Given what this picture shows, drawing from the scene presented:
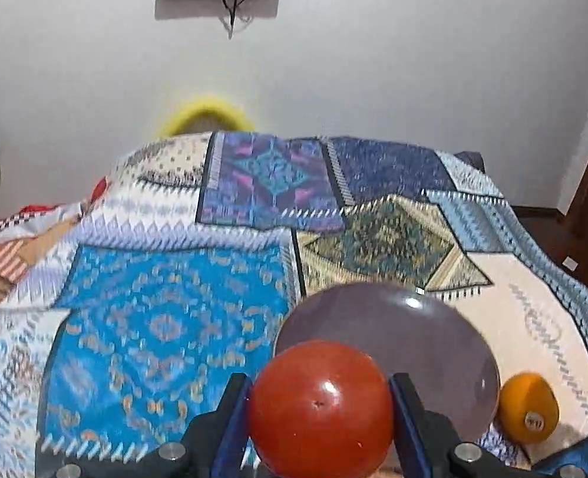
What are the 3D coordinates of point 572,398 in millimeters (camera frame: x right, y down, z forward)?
(279, 151, 257)

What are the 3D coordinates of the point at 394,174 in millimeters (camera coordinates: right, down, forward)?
(161, -108, 569)

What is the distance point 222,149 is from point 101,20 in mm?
918

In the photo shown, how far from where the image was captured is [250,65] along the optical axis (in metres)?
1.185

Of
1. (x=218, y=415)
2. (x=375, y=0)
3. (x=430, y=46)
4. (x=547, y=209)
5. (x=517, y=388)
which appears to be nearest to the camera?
(x=218, y=415)

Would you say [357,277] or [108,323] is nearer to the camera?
[108,323]

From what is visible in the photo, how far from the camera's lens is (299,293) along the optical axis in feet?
1.207

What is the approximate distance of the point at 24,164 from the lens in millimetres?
1129

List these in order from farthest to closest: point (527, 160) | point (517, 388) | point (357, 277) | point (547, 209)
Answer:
point (547, 209), point (527, 160), point (357, 277), point (517, 388)

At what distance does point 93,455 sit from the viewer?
0.196 m

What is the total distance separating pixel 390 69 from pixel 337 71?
0.212 metres

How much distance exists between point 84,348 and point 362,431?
9.75 inches

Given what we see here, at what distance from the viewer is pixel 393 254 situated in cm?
42.4

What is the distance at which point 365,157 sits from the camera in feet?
2.054

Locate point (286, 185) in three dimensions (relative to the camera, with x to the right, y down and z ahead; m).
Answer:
(-0.013, -0.082, 0.552)

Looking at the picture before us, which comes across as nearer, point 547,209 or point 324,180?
point 324,180

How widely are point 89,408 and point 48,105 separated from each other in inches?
50.86

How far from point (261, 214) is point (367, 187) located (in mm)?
180

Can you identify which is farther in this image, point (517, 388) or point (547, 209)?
point (547, 209)

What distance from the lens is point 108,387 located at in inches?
9.16

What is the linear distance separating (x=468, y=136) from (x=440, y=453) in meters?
1.726

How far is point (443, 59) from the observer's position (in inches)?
50.40

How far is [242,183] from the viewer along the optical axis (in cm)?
51.0
